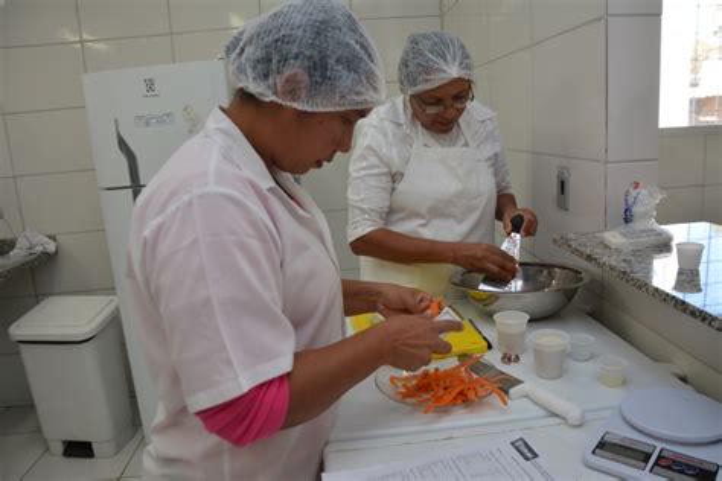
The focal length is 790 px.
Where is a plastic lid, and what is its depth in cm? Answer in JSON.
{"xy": [64, 318], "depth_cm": 306.1}
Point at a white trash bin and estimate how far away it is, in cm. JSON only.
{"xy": [76, 373], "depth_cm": 300.1}
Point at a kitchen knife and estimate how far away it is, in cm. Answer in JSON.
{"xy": [529, 391], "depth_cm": 154.9}
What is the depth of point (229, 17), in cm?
318.0
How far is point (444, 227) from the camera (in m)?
2.177
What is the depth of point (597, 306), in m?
1.958
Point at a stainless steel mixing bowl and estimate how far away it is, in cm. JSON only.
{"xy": [524, 288], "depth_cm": 202.3}
